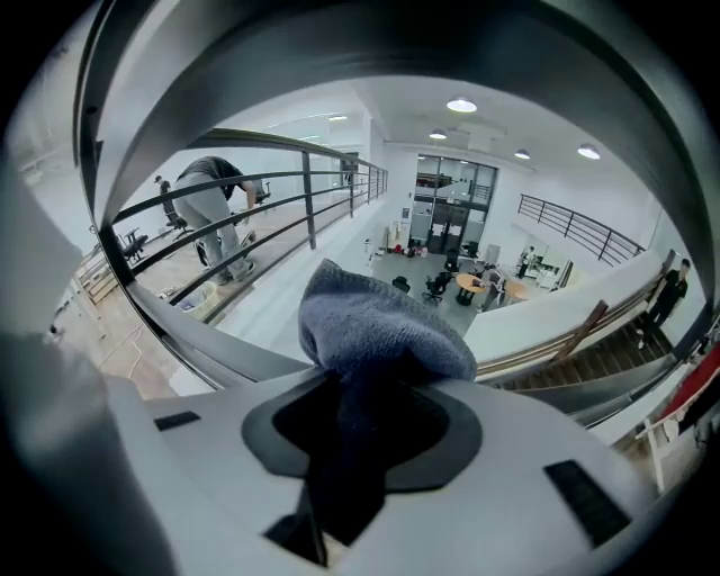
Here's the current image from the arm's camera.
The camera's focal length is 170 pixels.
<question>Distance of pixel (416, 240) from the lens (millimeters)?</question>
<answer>7326 mm</answer>
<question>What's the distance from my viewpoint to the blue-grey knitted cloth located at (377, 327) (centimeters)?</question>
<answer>8.8 cm</answer>
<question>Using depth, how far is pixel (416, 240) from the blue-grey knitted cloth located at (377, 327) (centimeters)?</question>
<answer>792.5 cm</answer>
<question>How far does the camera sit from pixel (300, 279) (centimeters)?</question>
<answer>117.5 cm</answer>
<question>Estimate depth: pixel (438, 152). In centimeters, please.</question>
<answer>531.5 cm</answer>
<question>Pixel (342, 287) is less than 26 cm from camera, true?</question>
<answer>yes</answer>
